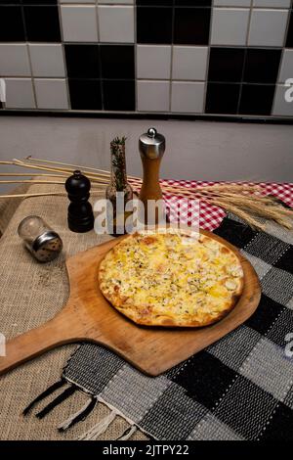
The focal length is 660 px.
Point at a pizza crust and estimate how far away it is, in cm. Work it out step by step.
Position in the image: (169, 281)
Edges: (99, 275), (242, 284)
Size in the image = √((242 - 99)² + (284 - 275)²) = 143 px
Actual size ≈ 29.6 cm
Depth = focal length × actual size / size in the image = 660 × 29.6 / 143 = 136.6 cm
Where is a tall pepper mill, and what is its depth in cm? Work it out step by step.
Position in the image: (151, 171)
Edges: (151, 127), (152, 223)
Size in the image = √((152 - 151)² + (223 - 127)²) = 96 px
Actual size ≈ 21.1 cm
Depth = focal length × actual size / size in the image = 660 × 21.1 / 96 = 145.1 cm
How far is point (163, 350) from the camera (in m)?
1.237
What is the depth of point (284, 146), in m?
2.090
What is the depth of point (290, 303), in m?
1.335
